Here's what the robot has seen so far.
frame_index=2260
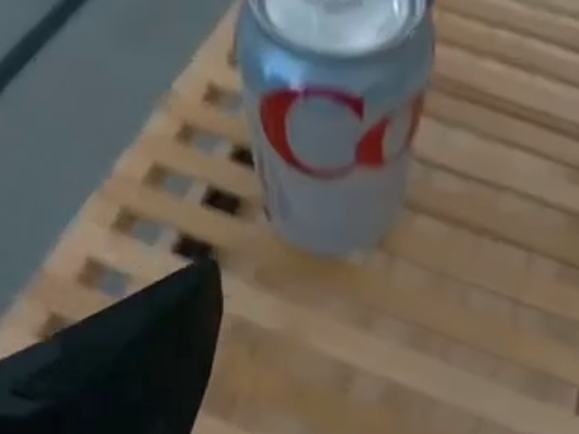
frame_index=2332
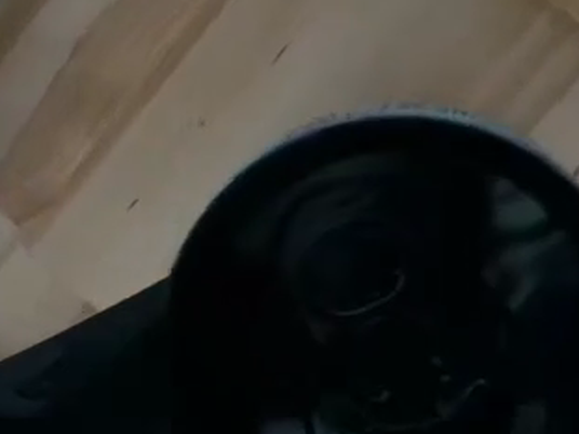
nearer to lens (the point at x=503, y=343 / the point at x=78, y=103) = point at x=503, y=343
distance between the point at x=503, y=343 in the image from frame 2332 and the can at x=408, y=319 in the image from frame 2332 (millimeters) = 13
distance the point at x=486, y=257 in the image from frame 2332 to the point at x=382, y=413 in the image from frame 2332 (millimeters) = 26
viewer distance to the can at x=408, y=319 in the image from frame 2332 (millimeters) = 80
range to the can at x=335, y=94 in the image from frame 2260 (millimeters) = 175
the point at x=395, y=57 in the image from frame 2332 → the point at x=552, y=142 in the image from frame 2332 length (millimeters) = 63
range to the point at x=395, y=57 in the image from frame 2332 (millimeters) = 208
